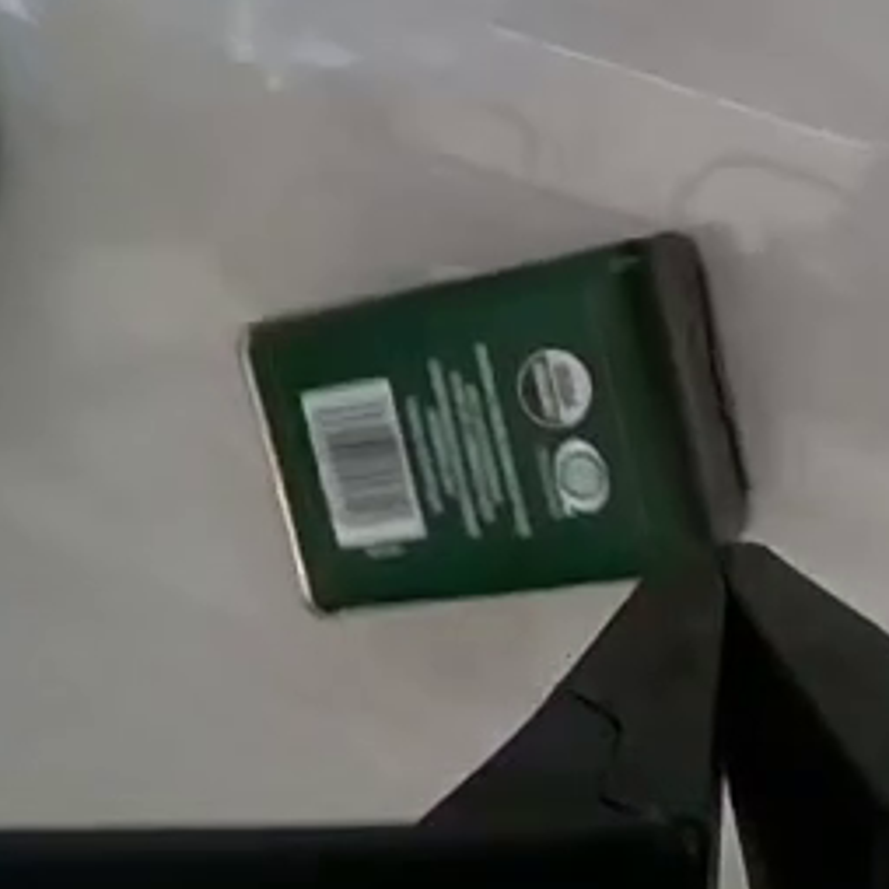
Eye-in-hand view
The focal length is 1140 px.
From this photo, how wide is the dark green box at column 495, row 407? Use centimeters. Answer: About 5.5 centimeters.
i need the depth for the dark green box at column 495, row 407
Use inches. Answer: About 7.8 inches.
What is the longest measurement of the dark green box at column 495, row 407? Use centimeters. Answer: About 8.6 centimeters.
